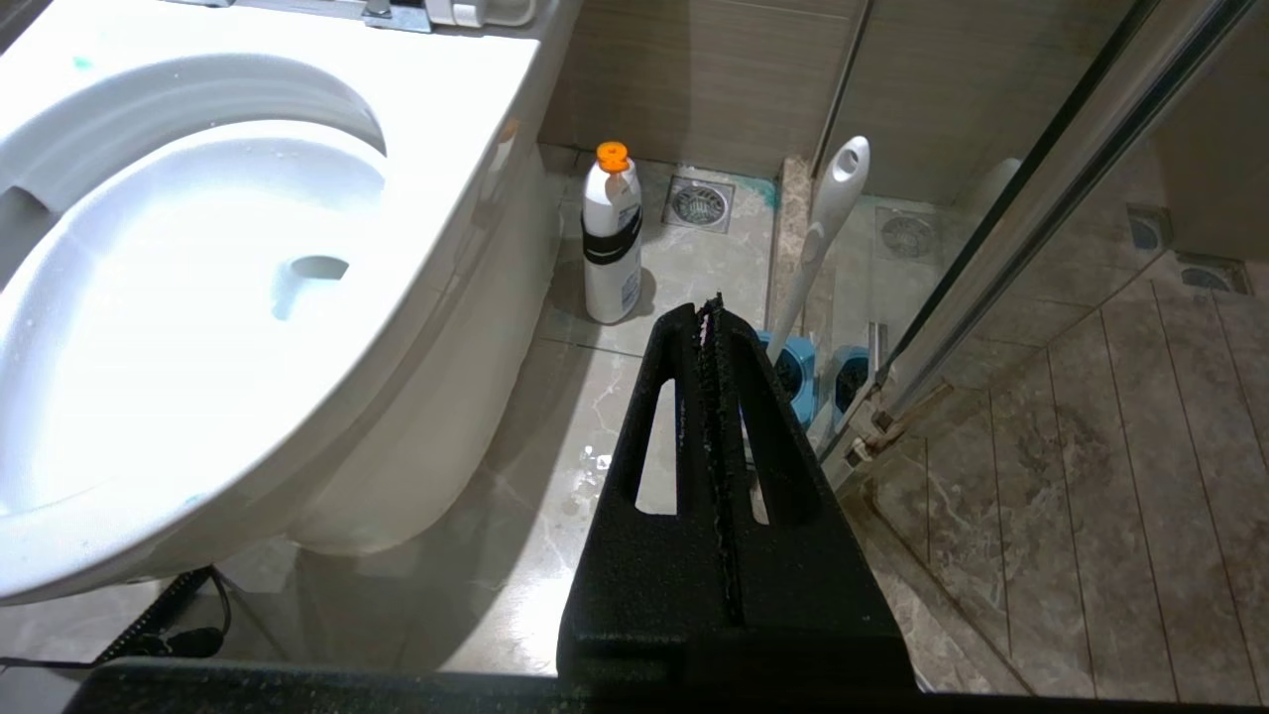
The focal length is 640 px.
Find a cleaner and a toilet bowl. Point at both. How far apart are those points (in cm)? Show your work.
Cleaner: pixel (610, 201), depth ≈ 66.1 cm
Toilet bowl: pixel (280, 231), depth ≈ 60.8 cm
Difference across the image ≈ 31.5 cm
Depth difference = 66.1 - 60.8 = 5.3 cm
Straight-line distance = √(difference across the image² + depth difference²) = √(31.5² + 5.3²) = 31.9 cm
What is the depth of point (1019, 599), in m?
0.669
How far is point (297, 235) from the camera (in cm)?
61.3
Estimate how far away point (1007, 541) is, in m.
0.698
